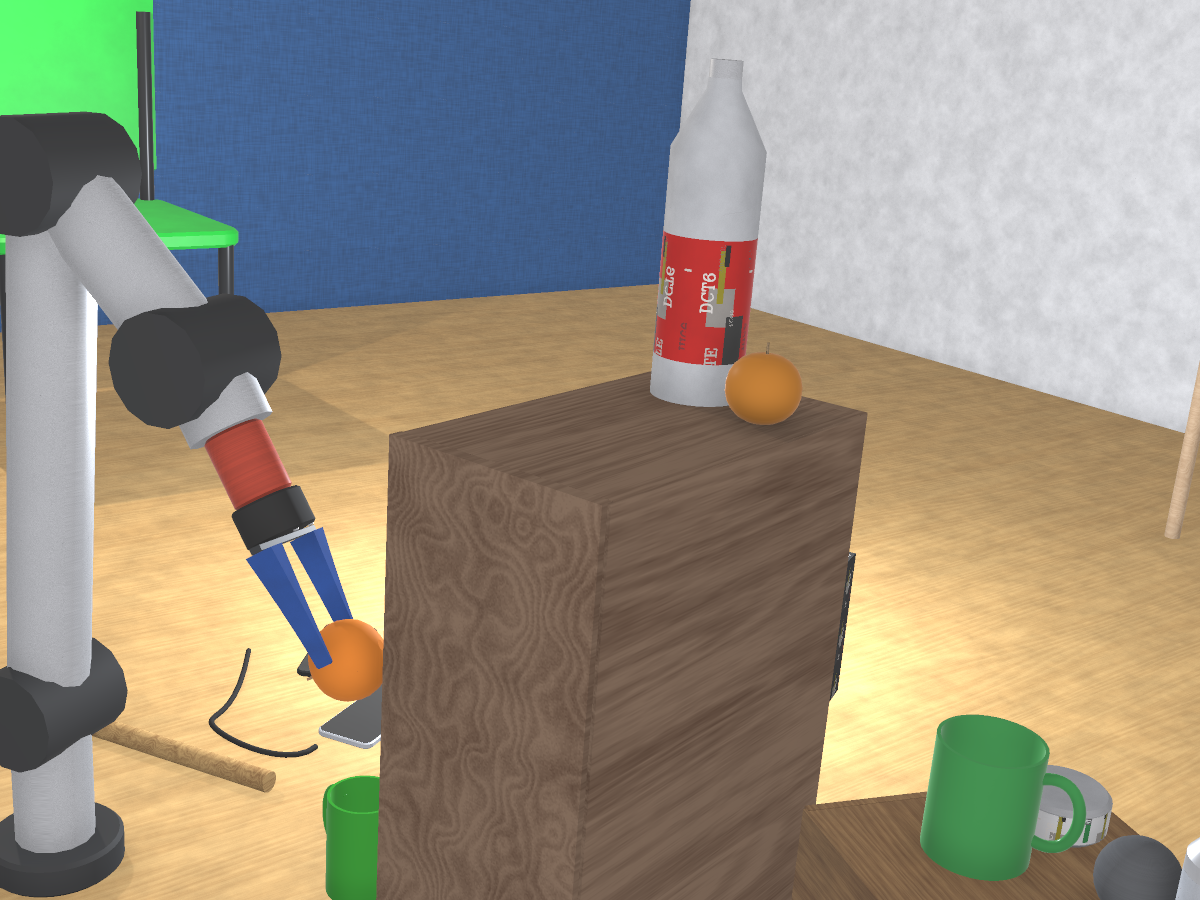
> What's the difference between how far point (1154, 510) is and how far the bottle near (708, 244) is from the camera? I need it in m.
1.58
> please estimate depth for the mug near (990, 800)
I need it in m.
1.11
> hey which is further back, point (377, 579) or point (71, 612)
point (377, 579)
> Between point (932, 458) and point (350, 794), what's closest to the camera?
point (350, 794)
> From the bottle near (708, 244), how far is the mug near (990, 800)? I need it in m.
0.53
